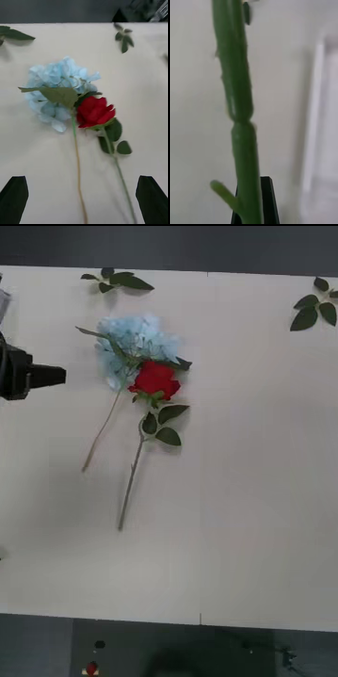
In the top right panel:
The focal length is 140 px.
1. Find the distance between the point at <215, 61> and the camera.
376 mm
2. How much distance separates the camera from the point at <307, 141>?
284 mm
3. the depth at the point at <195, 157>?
387 mm
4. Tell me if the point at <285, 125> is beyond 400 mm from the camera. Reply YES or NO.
NO
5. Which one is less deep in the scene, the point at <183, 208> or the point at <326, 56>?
the point at <326, 56>
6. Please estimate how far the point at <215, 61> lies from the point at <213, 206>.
389 mm
